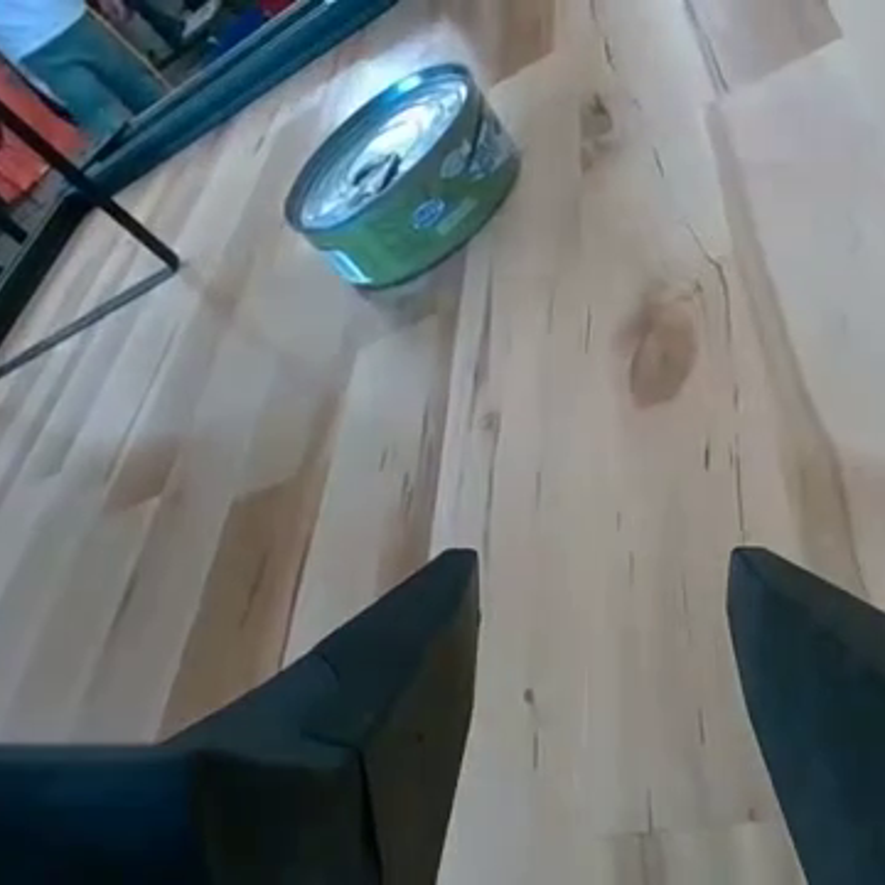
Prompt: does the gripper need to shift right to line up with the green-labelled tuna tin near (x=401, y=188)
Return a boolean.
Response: False

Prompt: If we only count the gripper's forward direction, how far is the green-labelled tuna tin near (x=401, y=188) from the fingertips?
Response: 17.8cm in the pointing direction.

